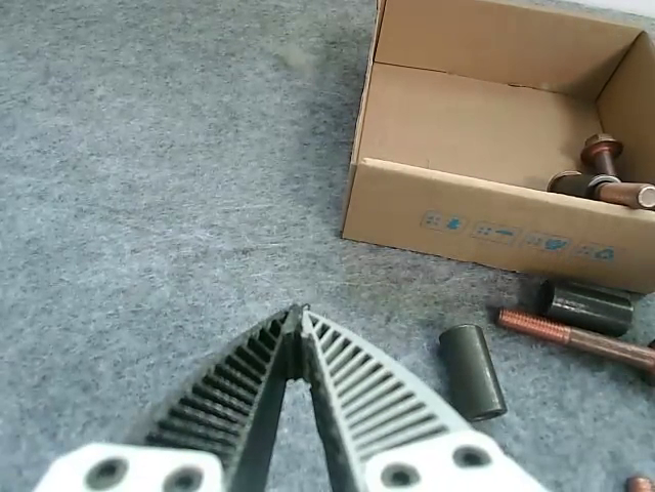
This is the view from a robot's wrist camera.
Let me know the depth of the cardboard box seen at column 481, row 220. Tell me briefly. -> Looks like 19.3 cm.
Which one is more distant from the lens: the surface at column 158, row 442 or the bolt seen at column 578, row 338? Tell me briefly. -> The bolt seen at column 578, row 338, I'd say.
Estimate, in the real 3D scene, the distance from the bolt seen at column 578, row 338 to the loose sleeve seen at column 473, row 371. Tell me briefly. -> I get 5.3 cm.
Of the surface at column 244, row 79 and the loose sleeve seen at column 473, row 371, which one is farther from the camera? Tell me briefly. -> My answer is the surface at column 244, row 79.
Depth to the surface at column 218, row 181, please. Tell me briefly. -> The surface at column 218, row 181 sits about 23.8 cm away.
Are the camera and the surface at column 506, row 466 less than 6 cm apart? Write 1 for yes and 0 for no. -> 0
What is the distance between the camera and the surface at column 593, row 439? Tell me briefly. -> Depth: 17.9 cm.
